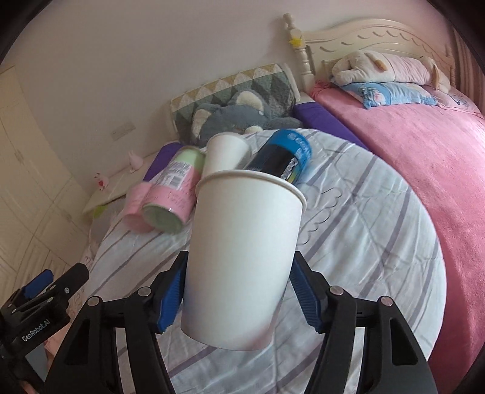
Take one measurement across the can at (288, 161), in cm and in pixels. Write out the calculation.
Real span ≈ 5.7 cm
Endpoints: (263, 145), (303, 170)
Apparent span = sqrt((303 - 263)^2 + (170 - 145)^2) = 47 px
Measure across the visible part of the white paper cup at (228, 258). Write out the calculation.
Real span ≈ 5.6 cm
Endpoints: (189, 254), (291, 266)
Apparent span = sqrt((291 - 189)^2 + (266 - 254)^2) = 103 px
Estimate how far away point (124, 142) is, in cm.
119.0
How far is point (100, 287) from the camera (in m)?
0.228
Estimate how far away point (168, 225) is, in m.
0.245
